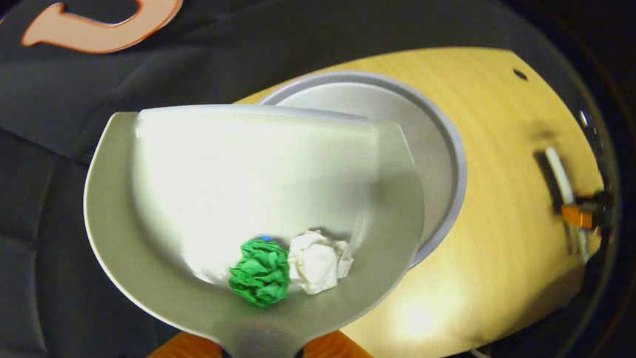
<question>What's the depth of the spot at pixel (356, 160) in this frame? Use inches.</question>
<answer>6.3 inches, roughly.</answer>
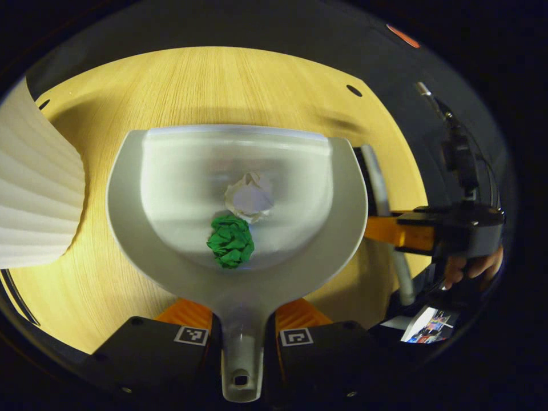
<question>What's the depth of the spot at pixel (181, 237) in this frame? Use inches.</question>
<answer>5.2 inches, roughly.</answer>
